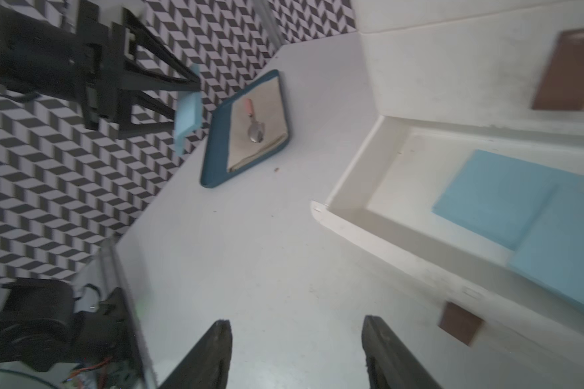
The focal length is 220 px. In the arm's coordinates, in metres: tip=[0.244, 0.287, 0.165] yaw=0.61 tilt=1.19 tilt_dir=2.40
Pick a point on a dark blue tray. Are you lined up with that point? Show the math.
Dark blue tray: at (214, 175)
Going straight down, the gripper lands at: (359, 360)
Gap right in the picture ≈ -0.233 m
Gap up in the picture ≈ 0.302 m
Picture right, in the arm's axes = (cos(yaw), sin(yaw)) = (cos(0.61), sin(0.61)) = (0.820, 0.573)
Picture up, in the arm's axes = (-sin(yaw), cos(yaw)) = (-0.573, 0.820)
Move = gap right × picture right + gap up × picture up = -0.233 × (0.820, 0.573) + 0.302 × (-0.573, 0.820) = (-0.364, 0.114) m
Target = tip + move = (0.244, 0.287) + (-0.364, 0.114) = (-0.120, 0.401) m
Length of the move = √((-0.364)² + 0.114²) = 0.381 m
Lined up (within 0.02 m)? 0.381 ≥ 0.02, so no
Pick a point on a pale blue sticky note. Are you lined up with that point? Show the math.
Pale blue sticky note: at (494, 199)
Going straight down, the gripper lands at: (359, 360)
Gap right in the picture ≈ 0.141 m
Gap up in the picture ≈ 0.103 m
Picture right, in the arm's axes = (cos(yaw), sin(yaw)) = (cos(0.61), sin(0.61)) = (0.820, 0.573)
Picture up, in the arm's axes = (-sin(yaw), cos(yaw)) = (-0.573, 0.820)
Move = gap right × picture right + gap up × picture up = 0.141 × (0.820, 0.573) + 0.103 × (-0.573, 0.820) = (0.057, 0.165) m
Target = tip + move = (0.244, 0.287) + (0.057, 0.165) = (0.301, 0.452) m
Length of the move = √(0.057² + 0.165²) = 0.175 m
Lined up (within 0.02 m)? 0.175 ≥ 0.02, so no
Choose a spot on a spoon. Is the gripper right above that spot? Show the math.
Spoon: at (258, 128)
Going straight down, the gripper lands at: (359, 360)
Gap right in the picture ≈ -0.122 m
Gap up in the picture ≈ 0.366 m
Picture right, in the arm's axes = (cos(yaw), sin(yaw)) = (cos(0.61), sin(0.61)) = (0.820, 0.573)
Picture up, in the arm's axes = (-sin(yaw), cos(yaw)) = (-0.573, 0.820)
Move = gap right × picture right + gap up × picture up = -0.122 × (0.820, 0.573) + 0.366 × (-0.573, 0.820) = (-0.310, 0.230) m
Target = tip + move = (0.244, 0.287) + (-0.310, 0.230) = (-0.066, 0.517) m
Length of the move = √((-0.310)² + 0.230²) = 0.386 m
Lined up (within 0.02 m)? 0.386 ≥ 0.02, so no
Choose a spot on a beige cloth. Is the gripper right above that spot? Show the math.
Beige cloth: at (244, 151)
Going straight down, the gripper lands at: (359, 360)
Gap right in the picture ≈ -0.151 m
Gap up in the picture ≈ 0.320 m
Picture right, in the arm's axes = (cos(yaw), sin(yaw)) = (cos(0.61), sin(0.61)) = (0.820, 0.573)
Picture up, in the arm's axes = (-sin(yaw), cos(yaw)) = (-0.573, 0.820)
Move = gap right × picture right + gap up × picture up = -0.151 × (0.820, 0.573) + 0.320 × (-0.573, 0.820) = (-0.307, 0.176) m
Target = tip + move = (0.244, 0.287) + (-0.307, 0.176) = (-0.063, 0.463) m
Length of the move = √((-0.307)² + 0.176²) = 0.354 m
Lined up (within 0.02 m)? 0.354 ≥ 0.02, so no
